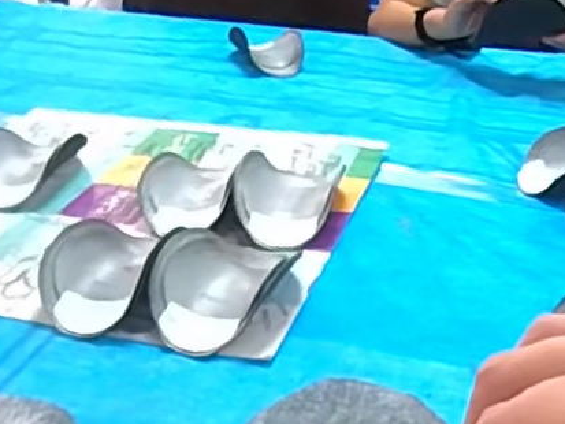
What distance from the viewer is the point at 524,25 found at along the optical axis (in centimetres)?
110.3

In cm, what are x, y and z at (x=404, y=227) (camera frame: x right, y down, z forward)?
(11.8, 1.4, 82.5)

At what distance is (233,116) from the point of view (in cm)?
108.3

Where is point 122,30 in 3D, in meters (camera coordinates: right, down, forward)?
(-0.263, -0.302, 1.426)

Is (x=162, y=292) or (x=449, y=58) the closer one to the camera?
(x=162, y=292)

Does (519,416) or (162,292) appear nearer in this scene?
(519,416)

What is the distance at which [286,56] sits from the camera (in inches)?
49.00

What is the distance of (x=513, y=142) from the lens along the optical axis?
993 millimetres

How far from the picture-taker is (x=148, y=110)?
1.118 metres

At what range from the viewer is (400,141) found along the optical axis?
101.0 cm

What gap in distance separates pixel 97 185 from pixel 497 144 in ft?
1.499

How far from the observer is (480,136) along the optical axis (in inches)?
39.93

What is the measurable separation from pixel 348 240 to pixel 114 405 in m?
0.271

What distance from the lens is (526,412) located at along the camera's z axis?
176 millimetres

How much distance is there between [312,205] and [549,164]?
0.907ft

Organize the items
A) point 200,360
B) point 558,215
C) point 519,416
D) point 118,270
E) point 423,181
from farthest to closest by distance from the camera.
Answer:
point 423,181 > point 558,215 > point 118,270 > point 200,360 > point 519,416

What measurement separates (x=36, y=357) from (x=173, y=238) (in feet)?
0.449

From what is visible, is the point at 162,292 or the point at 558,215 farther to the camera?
the point at 558,215

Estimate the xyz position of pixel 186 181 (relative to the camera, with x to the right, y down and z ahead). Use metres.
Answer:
(-0.095, -0.033, 0.880)

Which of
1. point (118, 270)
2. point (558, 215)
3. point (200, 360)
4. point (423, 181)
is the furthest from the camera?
point (423, 181)

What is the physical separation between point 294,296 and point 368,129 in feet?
1.188

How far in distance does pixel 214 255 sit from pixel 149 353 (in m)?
0.099

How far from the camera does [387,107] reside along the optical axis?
109.6 centimetres
